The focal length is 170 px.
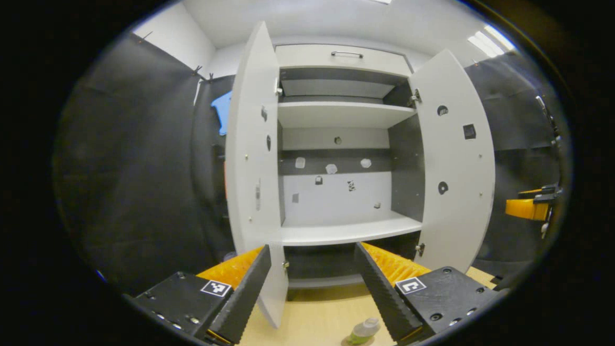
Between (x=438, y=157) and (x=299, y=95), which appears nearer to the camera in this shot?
(x=438, y=157)

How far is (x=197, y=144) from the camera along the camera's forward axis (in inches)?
33.89

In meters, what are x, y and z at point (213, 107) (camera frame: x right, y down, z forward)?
(-0.599, -0.469, 0.874)

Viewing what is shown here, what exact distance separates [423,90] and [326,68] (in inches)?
12.49

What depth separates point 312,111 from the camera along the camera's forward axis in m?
0.500

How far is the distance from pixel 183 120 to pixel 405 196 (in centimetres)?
121.0

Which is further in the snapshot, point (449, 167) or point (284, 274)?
point (284, 274)

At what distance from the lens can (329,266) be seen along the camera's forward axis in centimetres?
54.8

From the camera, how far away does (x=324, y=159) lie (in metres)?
0.692

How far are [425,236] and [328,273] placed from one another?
0.364 meters

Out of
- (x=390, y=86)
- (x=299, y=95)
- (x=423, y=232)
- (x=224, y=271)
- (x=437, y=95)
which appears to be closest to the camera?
(x=224, y=271)

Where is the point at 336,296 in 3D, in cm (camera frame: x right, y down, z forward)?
(10.6, 54.1, 47.1)

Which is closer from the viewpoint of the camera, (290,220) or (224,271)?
(224,271)

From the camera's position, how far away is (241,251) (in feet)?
0.583

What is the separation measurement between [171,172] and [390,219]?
105.5 cm

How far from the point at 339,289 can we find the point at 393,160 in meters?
0.671

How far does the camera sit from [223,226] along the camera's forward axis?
2.870ft

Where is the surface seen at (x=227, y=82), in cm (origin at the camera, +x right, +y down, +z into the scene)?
(-54.2, -68.0, 88.0)

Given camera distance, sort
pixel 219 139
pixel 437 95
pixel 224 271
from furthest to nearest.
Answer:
pixel 219 139, pixel 437 95, pixel 224 271

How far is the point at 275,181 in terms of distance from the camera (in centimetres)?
39.2

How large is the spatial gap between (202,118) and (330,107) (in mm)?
854

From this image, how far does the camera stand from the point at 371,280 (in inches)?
3.58

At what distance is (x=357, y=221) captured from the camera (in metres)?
0.597
